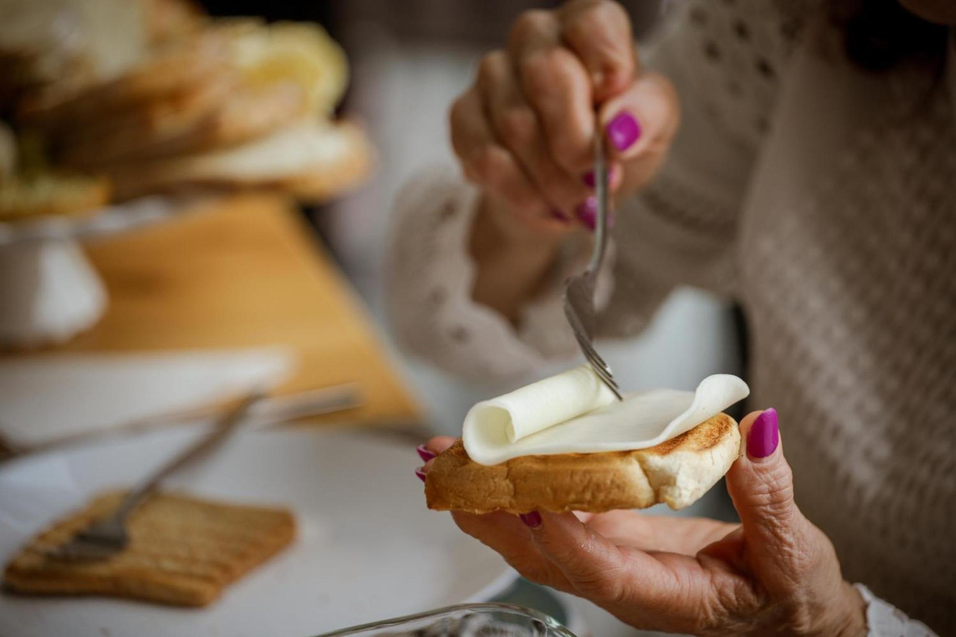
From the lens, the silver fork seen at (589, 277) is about 52 centimetres away.
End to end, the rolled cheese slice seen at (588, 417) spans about 9 centimetres.
